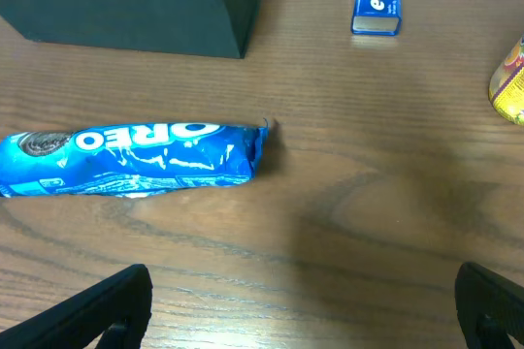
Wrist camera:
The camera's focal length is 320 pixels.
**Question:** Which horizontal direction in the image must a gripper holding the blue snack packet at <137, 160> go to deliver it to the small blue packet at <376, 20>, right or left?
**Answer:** right

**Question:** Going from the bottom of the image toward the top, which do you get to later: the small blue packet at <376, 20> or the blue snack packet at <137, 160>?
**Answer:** the small blue packet

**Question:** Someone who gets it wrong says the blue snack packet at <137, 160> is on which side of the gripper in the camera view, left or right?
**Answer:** right

